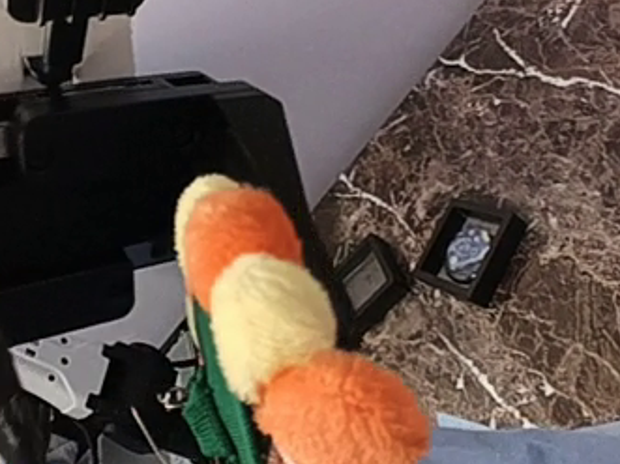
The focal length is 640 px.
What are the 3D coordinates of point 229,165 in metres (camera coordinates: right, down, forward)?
(-0.019, -0.016, 0.154)

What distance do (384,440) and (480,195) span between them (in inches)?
17.98

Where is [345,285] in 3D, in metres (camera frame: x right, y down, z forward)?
(0.031, 0.047, 0.563)

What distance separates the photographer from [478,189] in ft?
1.662

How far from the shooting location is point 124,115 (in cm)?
15.3

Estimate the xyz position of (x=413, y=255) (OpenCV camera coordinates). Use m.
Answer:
(0.085, 0.019, 0.528)

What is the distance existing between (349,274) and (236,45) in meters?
0.250

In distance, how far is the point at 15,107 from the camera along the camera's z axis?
0.145m

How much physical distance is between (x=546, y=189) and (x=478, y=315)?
0.340 ft

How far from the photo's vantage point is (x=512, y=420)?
0.378m

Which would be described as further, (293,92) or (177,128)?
(293,92)

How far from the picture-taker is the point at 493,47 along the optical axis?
576 millimetres

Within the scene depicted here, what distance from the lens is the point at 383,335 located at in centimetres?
50.9

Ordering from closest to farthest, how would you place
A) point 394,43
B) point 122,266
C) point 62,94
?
point 62,94
point 122,266
point 394,43

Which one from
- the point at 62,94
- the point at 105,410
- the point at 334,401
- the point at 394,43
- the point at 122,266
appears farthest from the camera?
the point at 394,43

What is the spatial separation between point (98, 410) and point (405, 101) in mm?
424

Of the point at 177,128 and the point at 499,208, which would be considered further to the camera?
the point at 499,208

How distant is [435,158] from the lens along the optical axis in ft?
1.857

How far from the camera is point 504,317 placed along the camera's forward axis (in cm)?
42.3

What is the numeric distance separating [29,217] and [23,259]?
1.1 cm

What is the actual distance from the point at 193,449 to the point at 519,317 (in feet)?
1.070

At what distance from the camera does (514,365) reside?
0.397 m

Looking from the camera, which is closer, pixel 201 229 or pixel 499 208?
pixel 201 229
